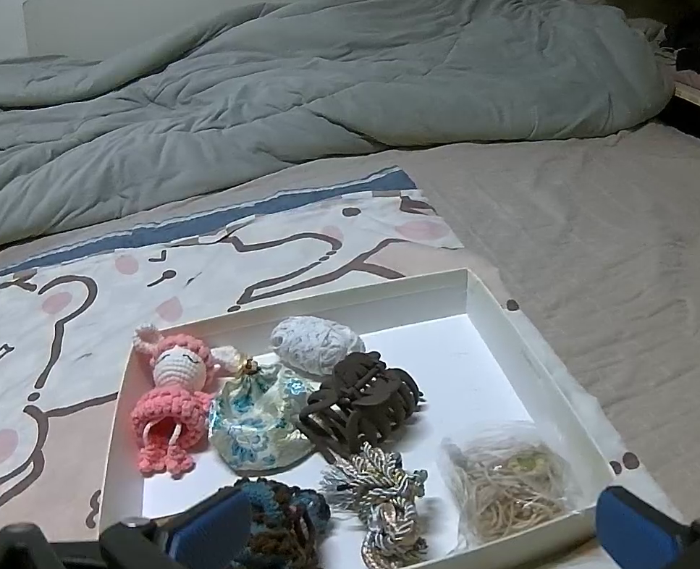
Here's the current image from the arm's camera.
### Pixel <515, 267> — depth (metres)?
0.607 metres

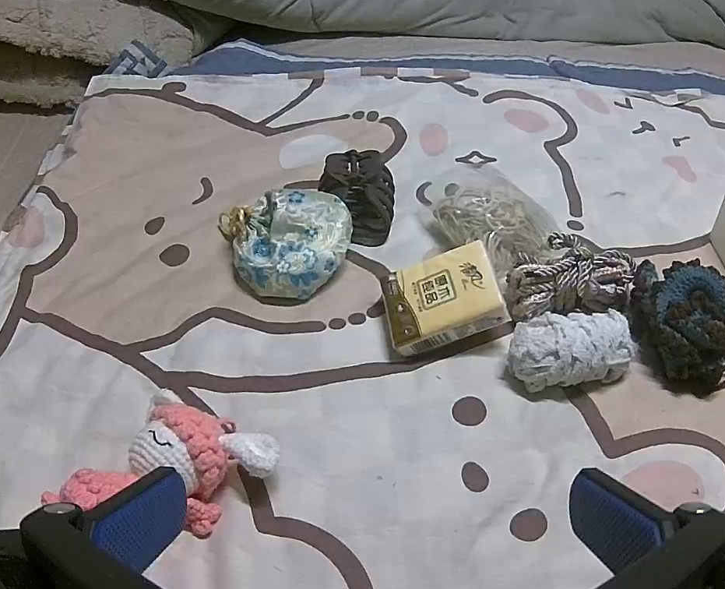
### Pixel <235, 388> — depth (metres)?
0.366 metres

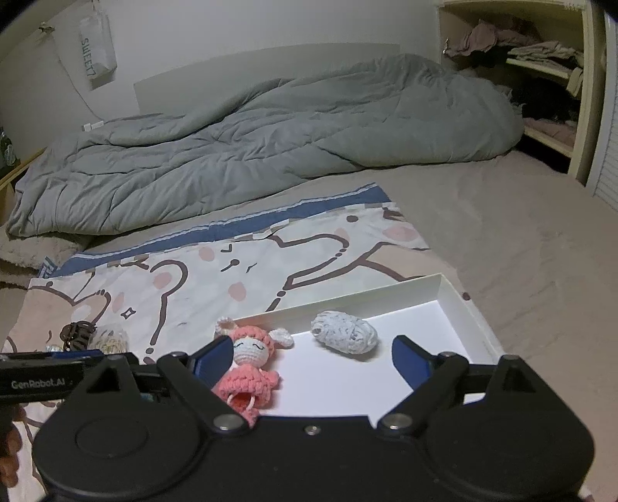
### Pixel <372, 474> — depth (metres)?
0.041 metres

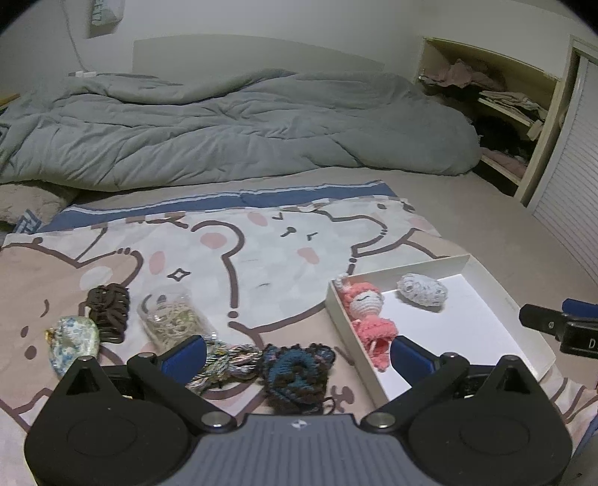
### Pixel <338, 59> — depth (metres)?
1.000 metres

